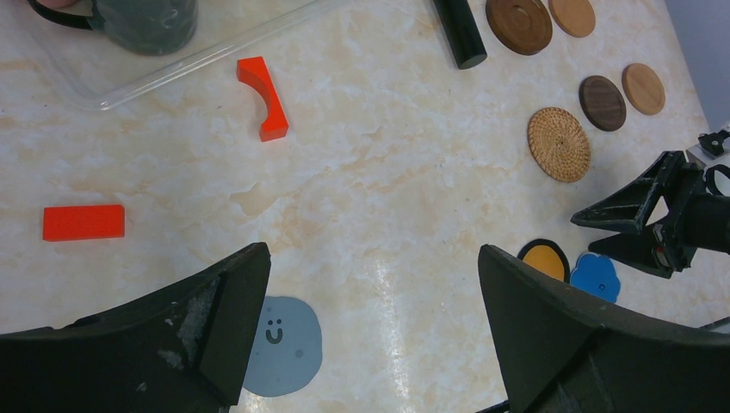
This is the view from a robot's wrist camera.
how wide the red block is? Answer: 0.026 metres.
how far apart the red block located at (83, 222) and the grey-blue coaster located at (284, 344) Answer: 0.189 metres.
